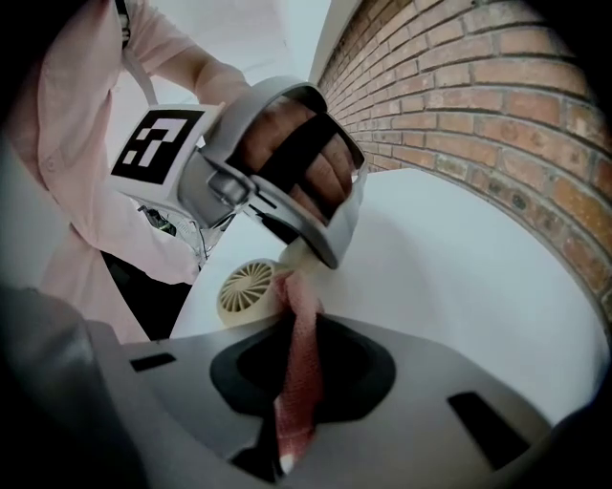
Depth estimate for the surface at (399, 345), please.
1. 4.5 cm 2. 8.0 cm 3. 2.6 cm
2. 8.0 cm
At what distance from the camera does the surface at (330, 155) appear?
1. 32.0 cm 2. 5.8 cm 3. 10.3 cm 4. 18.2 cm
3. 10.3 cm
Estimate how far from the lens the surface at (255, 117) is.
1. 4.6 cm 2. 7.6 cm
2. 7.6 cm
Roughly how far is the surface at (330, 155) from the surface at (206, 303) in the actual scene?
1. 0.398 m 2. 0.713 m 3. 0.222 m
3. 0.222 m
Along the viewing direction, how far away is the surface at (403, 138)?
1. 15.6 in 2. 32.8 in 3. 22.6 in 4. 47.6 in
1. 15.6 in
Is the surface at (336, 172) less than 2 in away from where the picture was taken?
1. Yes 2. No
2. No
